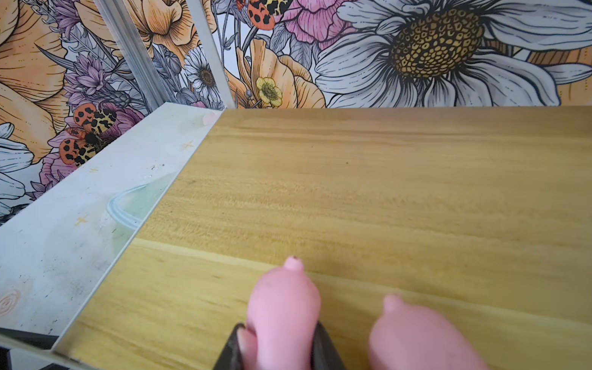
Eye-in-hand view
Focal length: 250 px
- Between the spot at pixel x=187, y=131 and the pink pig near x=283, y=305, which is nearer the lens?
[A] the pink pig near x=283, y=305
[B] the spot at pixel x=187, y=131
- [A] the pink pig near x=283, y=305
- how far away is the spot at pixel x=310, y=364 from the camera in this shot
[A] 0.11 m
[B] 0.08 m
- [B] 0.08 m
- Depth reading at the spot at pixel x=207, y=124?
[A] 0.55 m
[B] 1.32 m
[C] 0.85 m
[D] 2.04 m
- [A] 0.55 m
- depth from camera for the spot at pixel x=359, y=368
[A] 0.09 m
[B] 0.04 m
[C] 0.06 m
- [A] 0.09 m
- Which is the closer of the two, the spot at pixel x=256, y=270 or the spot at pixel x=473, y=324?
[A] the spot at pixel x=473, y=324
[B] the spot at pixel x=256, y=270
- [A] the spot at pixel x=473, y=324
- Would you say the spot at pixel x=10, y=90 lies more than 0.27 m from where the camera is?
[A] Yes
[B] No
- [A] Yes
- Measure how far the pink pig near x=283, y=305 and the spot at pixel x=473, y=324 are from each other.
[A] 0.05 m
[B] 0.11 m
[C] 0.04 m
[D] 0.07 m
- [D] 0.07 m
